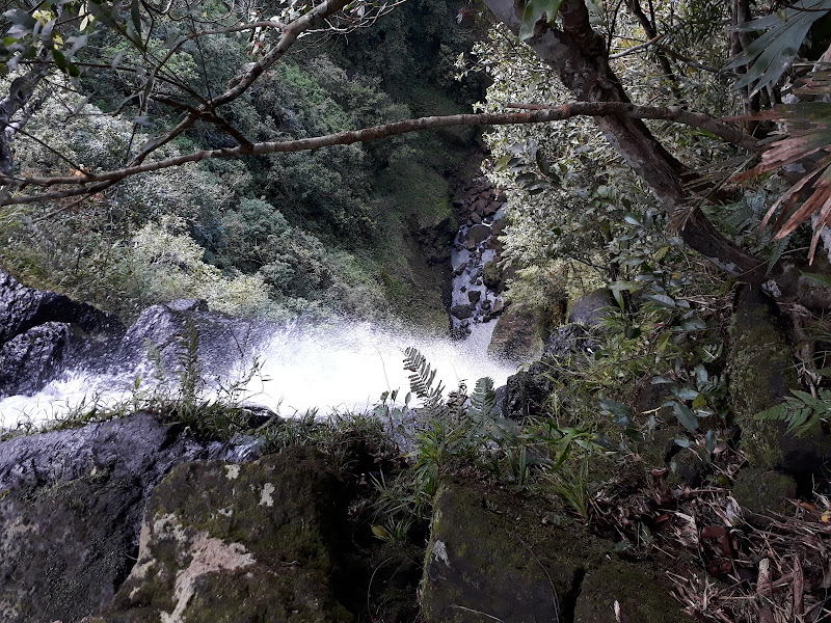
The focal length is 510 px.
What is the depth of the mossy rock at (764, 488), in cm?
176.3
